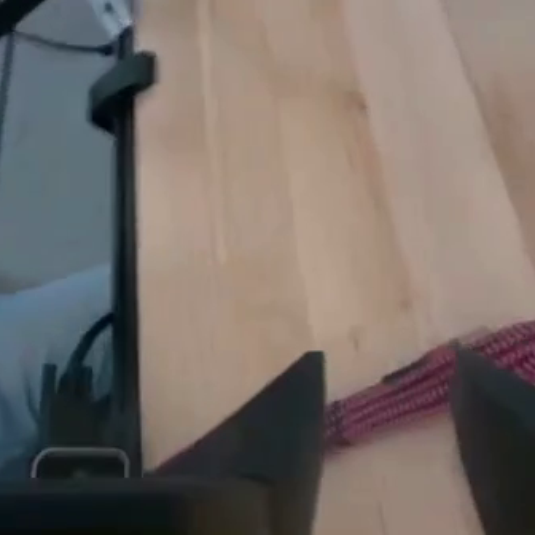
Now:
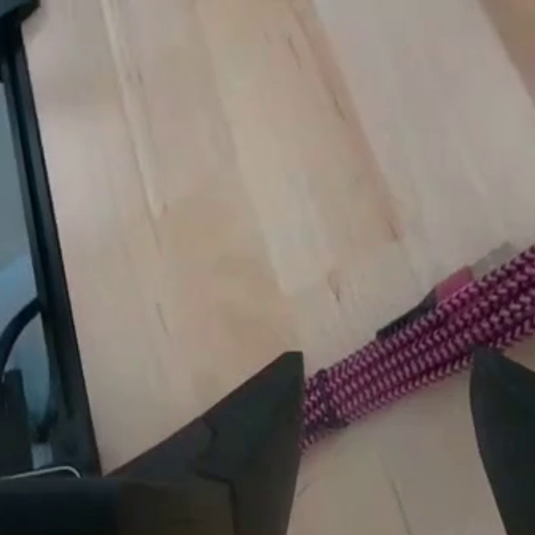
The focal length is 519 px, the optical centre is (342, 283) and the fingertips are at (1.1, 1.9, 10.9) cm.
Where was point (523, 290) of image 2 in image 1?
[488, 359]
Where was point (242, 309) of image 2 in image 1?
[278, 345]
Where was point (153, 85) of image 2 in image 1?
[235, 161]
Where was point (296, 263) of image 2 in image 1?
[328, 317]
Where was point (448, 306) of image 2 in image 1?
[437, 364]
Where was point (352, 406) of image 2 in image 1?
[357, 431]
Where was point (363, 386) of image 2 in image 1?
[367, 416]
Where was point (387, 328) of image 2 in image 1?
[391, 375]
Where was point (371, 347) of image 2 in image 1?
[377, 388]
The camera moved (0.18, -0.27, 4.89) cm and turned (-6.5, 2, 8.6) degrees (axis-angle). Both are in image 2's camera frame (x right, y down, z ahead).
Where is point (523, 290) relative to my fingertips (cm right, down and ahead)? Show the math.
In image 1: (488, 359)
Lens distortion: small
With the camera's turn undone = (488, 359) rotated by (6.5, -2, -8.6) degrees = (473, 279)
Disparity in x = 473 - 523 = -50 px
Pixels from centre = 473 - 342 = 131 px
Depth = (focal length · move right - pixels from centre · move ahead) / disparity = (519 · 0.18 - 131 · 4.89) / (-50) = (93.42 - 640.59) / (-50) = -547.17 / (-50) = 10.9 cm
Right of the camera = (x - centre x) · depth / focal length = (523 - 342) · 10.9 / 519 = 3.8 cm
Down from the camera = (y - centre y) · depth / focal length = (290 - 283) · 10.9 / 519 = 0.1 cm
From the fingertips = (right, down, depth) - fingertips = (3.8, 0.1, 10.9) - (1.1, 1.9, 10.9) = (2.7, -1.8, 0.0) cm
Is that point where the fingertips would close? maybe
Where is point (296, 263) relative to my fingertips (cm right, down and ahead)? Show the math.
In image 1: (328, 317)
Lens distortion: small
With the camera's turn undone = (328, 317) rotated by (6.5, -2, -8.6) degrees = (311, 261)
Disparity in x = 311 - 296 = 15 px
Pixels from centre = 311 - 342 = -31 px
Depth = (focal length · move right - pixels from centre · move ahead) / disparity = (519 · 0.18 - (-31) · 4.89) / 15 = (93.42 - (-151.59)) / 15 = 245.01 / 15 = 16.3 cm
Right of the camera = (x - centre x) · depth / focal length = (296 - 342) · 16.3 / 519 = -1.4 cm
Down from the camera = (y - centre y) · depth / focal length = (263 - 283) · 16.3 / 519 = -0.6 cm
From the fingertips = (right, down, depth) - fingertips = (-1.4, -0.6, 16.3) - (1.1, 1.9, 10.9) = (-2.5, -2.5, 5.4) cm
Is that point where the fingertips would close? no
